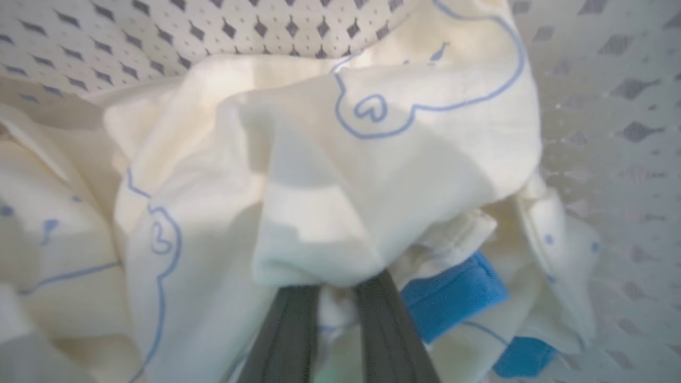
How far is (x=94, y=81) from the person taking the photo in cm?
11.2

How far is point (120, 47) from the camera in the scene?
0.326 ft

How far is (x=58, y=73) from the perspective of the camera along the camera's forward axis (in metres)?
0.10

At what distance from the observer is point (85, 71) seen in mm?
105

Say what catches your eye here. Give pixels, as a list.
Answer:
- clothes (341,176)

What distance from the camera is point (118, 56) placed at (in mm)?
104

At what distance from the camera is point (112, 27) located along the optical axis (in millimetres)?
90

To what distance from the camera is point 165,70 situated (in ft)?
0.38
